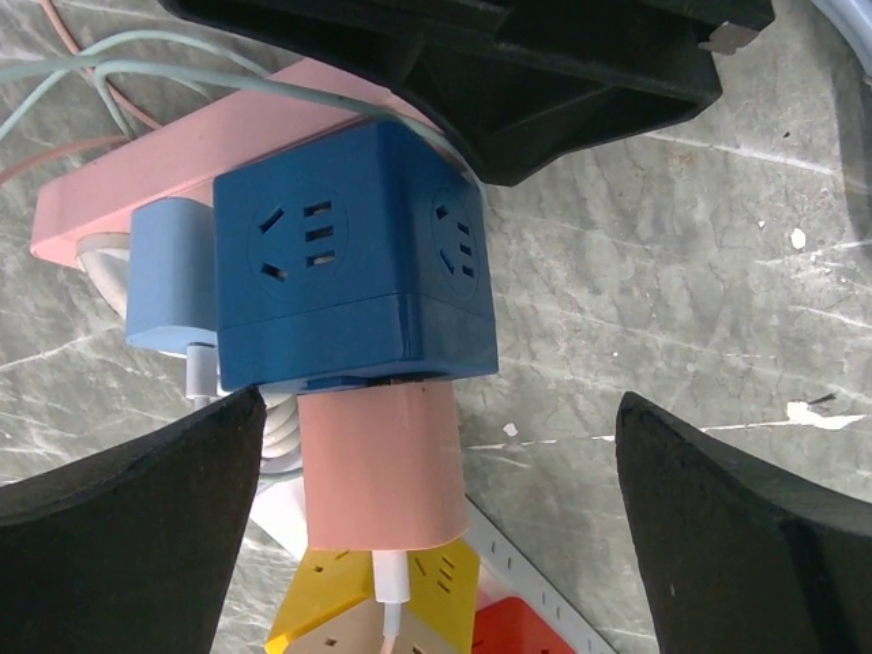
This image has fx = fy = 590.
Question: How far ahead of your fingertips is the pink power strip @ x=168, y=164, counting only the way the gripper faces?
1. 4.3 inches 2. 2.7 inches
Answer: 2.

Question: Side offset from my fingertips to the pink power strip @ x=168, y=164?
1. right: 3.3 inches 2. left: 3.3 inches
Answer: 2.

Question: How far to the left or right of where the gripper is pointing is the pink block @ x=380, y=429 in inches?
Answer: Left: 0.6 inches.

